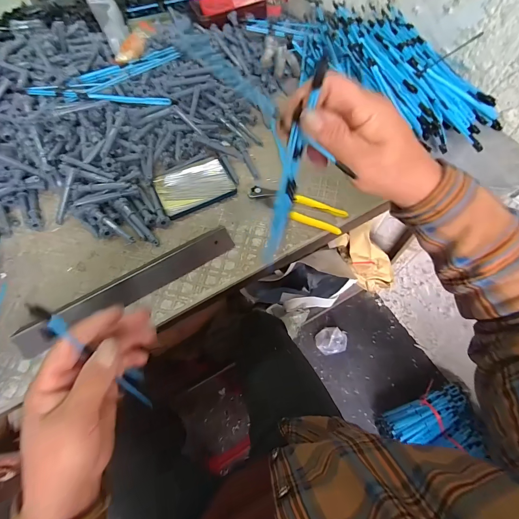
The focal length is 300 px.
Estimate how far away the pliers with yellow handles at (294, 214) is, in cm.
49.6
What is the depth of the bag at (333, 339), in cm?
113.2
